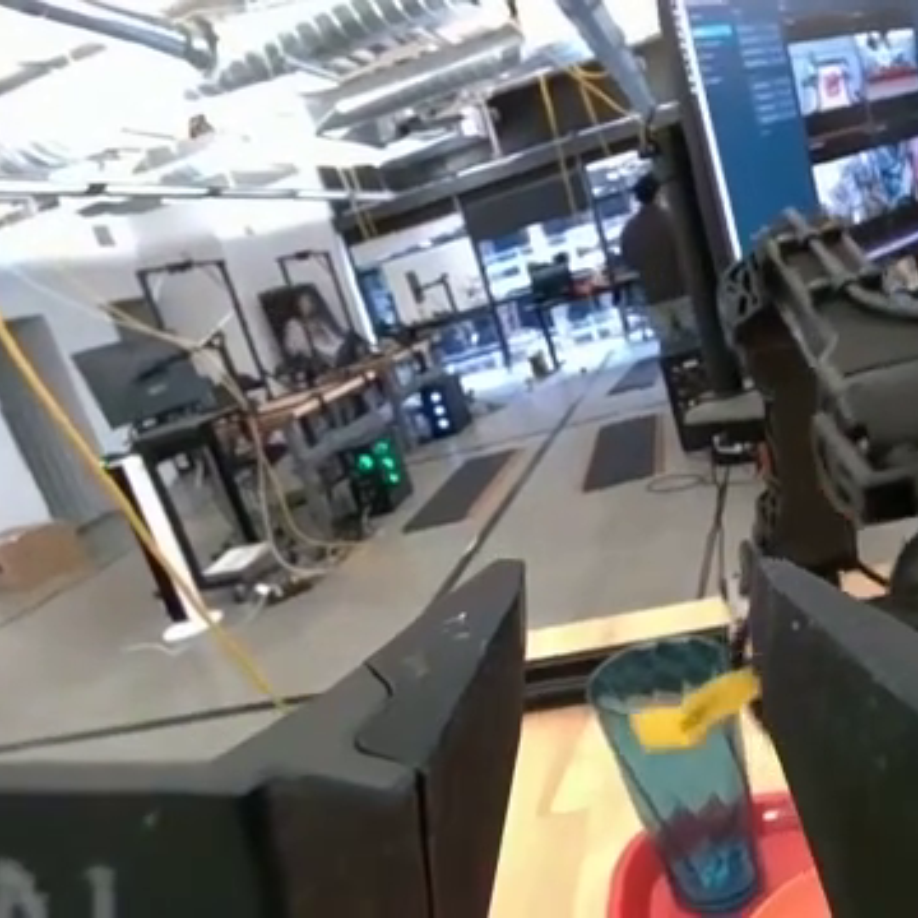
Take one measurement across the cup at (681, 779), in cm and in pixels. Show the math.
Real size: about 7.0 cm
Opposite edges: (629, 787), (742, 770)
Size in the image = sqrt((742 - 629)^2 + (787 - 770)^2) = 114 px
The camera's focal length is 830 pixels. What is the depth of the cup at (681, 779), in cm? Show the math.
Distance = focal length * real size / size in the image = 830 * 7.0 / 114 = 51.0 cm
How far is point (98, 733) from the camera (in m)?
3.298
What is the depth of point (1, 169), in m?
4.485
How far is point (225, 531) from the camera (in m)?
5.147
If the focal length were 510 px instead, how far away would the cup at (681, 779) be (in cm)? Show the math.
Distance = focal length * real size / size in the image = 510 * 7.0 / 114 = 31.3 cm
